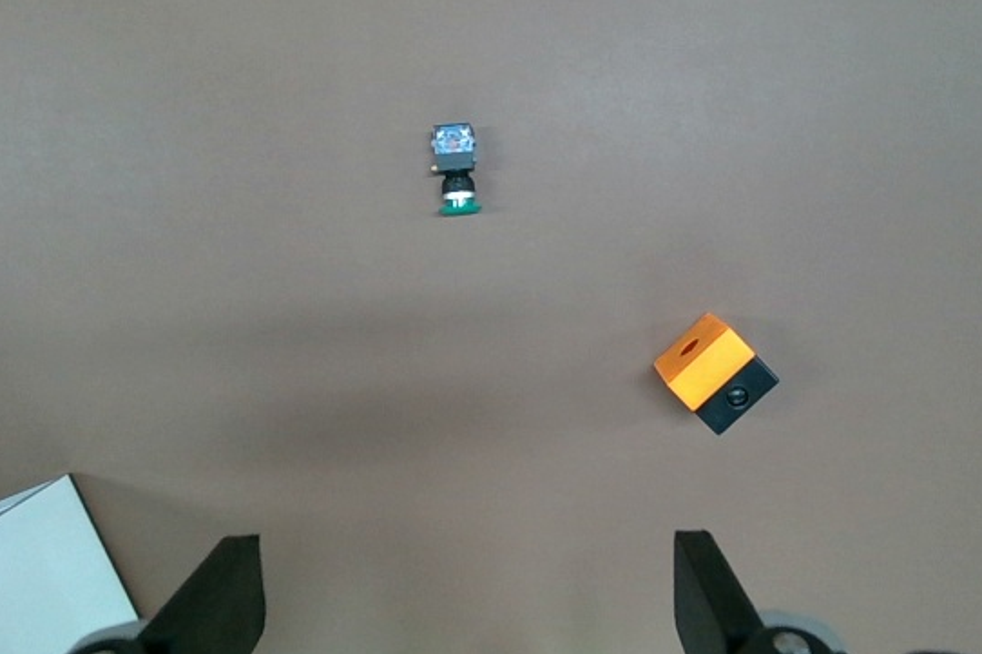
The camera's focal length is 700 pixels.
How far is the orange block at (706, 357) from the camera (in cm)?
58.3
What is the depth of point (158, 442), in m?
0.693
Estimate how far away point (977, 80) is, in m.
0.624
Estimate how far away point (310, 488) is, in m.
0.698
